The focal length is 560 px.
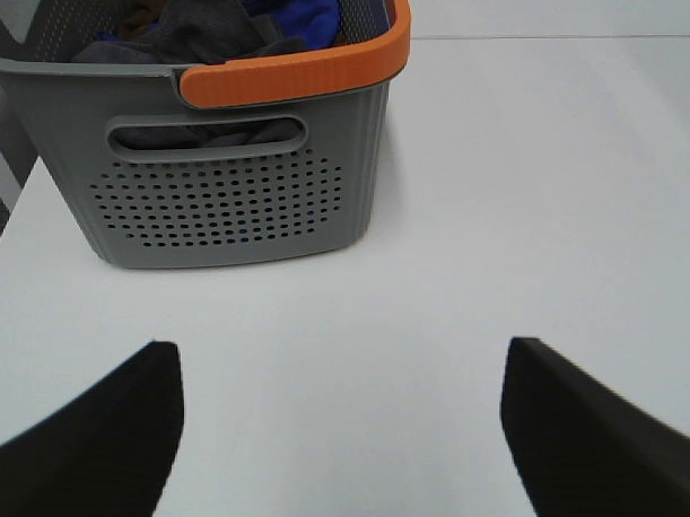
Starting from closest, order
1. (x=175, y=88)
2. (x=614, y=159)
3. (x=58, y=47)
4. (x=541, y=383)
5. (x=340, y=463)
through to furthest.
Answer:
(x=541, y=383) < (x=175, y=88) < (x=340, y=463) < (x=58, y=47) < (x=614, y=159)

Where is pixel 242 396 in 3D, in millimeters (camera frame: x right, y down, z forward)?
(-71, 95, 389)

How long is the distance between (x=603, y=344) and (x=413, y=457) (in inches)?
6.81

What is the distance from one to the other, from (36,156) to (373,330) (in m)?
0.450

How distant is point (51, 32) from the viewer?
1.425 feet

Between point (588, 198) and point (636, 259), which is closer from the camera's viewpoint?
point (636, 259)

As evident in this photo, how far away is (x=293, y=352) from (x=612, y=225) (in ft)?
1.017

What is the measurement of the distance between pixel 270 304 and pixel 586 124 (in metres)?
0.399

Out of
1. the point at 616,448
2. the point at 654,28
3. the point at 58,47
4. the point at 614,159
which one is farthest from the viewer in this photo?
the point at 654,28

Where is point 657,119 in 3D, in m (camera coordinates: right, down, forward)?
(0.341, -0.152, 0.609)

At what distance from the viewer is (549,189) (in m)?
0.534

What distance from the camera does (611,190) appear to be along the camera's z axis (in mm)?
535

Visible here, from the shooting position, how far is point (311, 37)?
0.568 m

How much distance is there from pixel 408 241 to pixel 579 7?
1.705 ft

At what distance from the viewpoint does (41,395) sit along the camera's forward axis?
385 millimetres

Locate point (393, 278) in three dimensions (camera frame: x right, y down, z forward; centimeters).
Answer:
(4.0, 1.6, 45.9)

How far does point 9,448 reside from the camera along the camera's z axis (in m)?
0.078

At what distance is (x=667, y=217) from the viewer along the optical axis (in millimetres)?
514

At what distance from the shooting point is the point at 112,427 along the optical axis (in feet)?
0.288

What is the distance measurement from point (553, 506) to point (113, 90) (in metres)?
0.297

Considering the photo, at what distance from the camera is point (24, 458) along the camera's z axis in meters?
0.075

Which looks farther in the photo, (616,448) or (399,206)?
(399,206)

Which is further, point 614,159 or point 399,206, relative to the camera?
point 614,159
